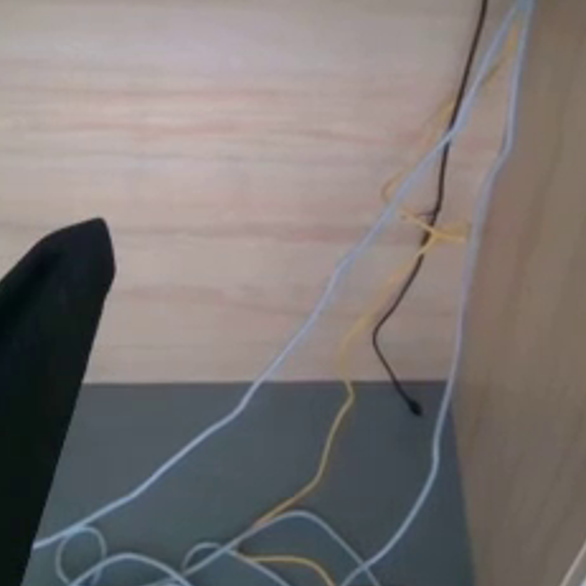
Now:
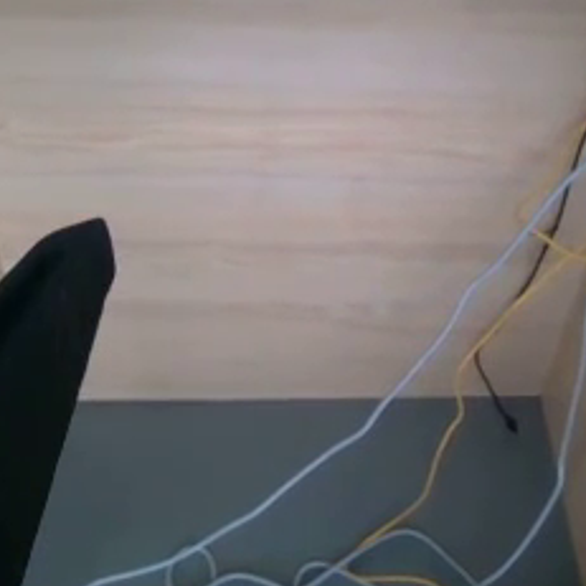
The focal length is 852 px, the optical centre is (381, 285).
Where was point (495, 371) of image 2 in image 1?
[395, 355]
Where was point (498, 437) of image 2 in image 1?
[397, 420]
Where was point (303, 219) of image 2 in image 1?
[183, 199]
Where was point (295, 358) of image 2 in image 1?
[195, 341]
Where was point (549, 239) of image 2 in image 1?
[422, 220]
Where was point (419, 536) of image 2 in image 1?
[312, 517]
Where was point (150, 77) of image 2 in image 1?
[11, 55]
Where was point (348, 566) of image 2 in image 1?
[238, 547]
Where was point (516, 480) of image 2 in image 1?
[414, 463]
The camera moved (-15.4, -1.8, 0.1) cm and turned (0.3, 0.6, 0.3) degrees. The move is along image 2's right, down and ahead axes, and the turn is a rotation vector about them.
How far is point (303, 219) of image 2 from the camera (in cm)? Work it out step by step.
Same point in image 1: (183, 199)
Lens distortion: small
Corrected for the turn = (183, 199) rotated by (-0.3, -0.6, -0.3) degrees = (173, 204)
Disparity in x = 173 - 303 = -130 px
Pixels from centre = 173 - 381 = -208 px
Depth = (focal length * move right - pixels from centre * move ahead) / disparity = (852 * (-15.4) - (-208) * 0.1) / (-130) = (-13120.8 - (-20.8)) / (-130) = -13100 / (-130) = 100.8 cm
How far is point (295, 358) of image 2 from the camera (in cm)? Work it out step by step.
Same point in image 1: (195, 341)
Lens distortion: small
Corrected for the turn = (195, 341) rotated by (-0.3, -0.6, -0.3) degrees = (186, 347)
Disparity in x = 186 - 295 = -109 px
Pixels from centre = 186 - 381 = -195 px
Depth = (focal length * move right - pixels from centre * move ahead) / disparity = (852 * (-15.4) - (-195) * 0.1) / (-109) = (-13120.8 - (-19.5)) / (-109) = -13101.3 / (-109) = 120.2 cm
